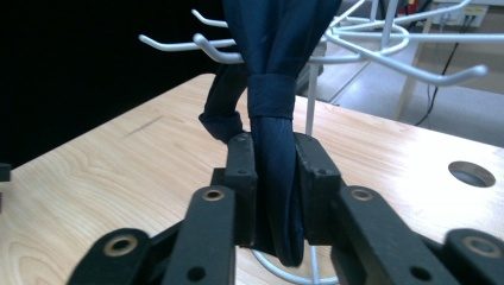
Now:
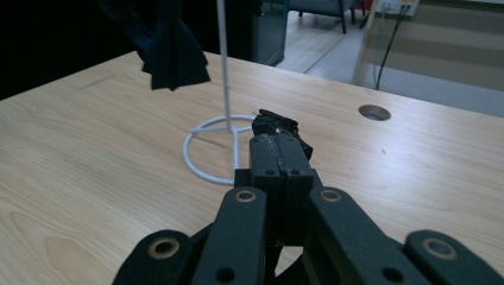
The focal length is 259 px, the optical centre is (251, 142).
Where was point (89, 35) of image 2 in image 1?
[134, 58]
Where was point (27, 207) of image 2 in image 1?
out of view
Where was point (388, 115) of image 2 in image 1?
[491, 178]
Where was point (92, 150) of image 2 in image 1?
[143, 220]
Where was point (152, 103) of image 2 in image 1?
[204, 155]
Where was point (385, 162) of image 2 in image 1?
out of view
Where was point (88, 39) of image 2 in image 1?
[133, 62]
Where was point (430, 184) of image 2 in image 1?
out of view
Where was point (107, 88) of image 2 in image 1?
[156, 133]
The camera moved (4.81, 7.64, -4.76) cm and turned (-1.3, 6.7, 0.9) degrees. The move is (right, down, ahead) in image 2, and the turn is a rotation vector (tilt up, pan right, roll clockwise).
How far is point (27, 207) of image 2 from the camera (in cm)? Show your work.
Same point in image 1: out of view, so can't triangulate
Depth: about 26.2 cm
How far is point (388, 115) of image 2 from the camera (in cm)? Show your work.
Same point in image 1: (491, 178)
Lens distortion: small
Without the rotation = (491, 178) rotated by (1.3, -6.7, -0.9) degrees = (440, 166)
Parallax in x = 440 - 388 = 52 px
Pixels from centre = 440 - 251 = 189 px
Depth = (focal length * move right - pixels from centre * move ahead) / parallax = (259 * 4.81 - 189 * (-4.76)) / 52 = (1245.79 - (-899.64)) / 52 = 2145.43 / 52 = 41.3 cm
